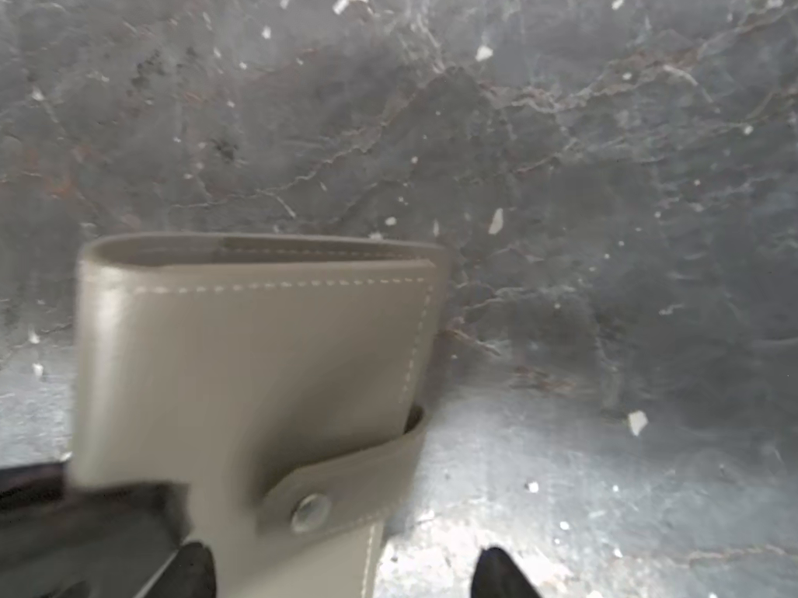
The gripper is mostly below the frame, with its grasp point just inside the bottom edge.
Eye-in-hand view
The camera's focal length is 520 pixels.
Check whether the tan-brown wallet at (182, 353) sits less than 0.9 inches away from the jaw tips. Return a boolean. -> false
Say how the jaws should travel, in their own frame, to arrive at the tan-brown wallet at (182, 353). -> left: 1.2 inches, up: 1.4 inches, forward: 0.5 inches
